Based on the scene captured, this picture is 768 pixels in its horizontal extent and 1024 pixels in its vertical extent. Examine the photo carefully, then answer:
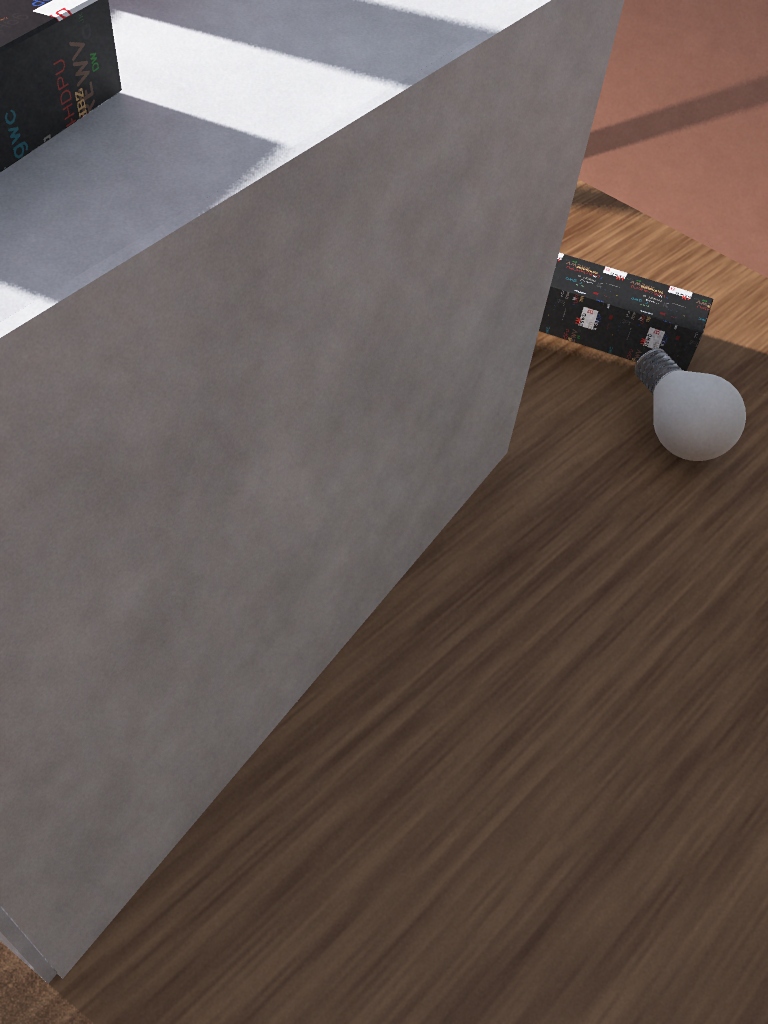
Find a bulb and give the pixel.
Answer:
(691, 408)

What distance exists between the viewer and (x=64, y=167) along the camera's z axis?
0.738 feet

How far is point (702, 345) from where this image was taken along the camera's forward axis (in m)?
0.695

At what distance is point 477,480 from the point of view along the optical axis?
1.868ft

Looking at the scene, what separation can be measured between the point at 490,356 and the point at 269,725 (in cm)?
22.4

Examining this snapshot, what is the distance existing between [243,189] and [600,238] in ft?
2.050

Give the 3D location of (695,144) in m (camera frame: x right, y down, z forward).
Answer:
(0.818, -0.965, 2.314)

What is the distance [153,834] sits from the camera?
0.386 meters

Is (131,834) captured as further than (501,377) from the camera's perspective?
No

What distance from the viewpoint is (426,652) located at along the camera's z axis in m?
0.495

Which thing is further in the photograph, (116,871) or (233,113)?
(116,871)

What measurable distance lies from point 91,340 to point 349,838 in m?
0.300

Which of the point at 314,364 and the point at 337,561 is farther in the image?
the point at 337,561

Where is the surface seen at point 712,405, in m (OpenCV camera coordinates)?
(0.211, -0.068, 0.566)

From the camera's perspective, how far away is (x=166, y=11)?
29.2 cm

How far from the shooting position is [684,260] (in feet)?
2.529

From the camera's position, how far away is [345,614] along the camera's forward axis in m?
0.468

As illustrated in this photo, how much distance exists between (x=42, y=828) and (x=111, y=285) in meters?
0.193
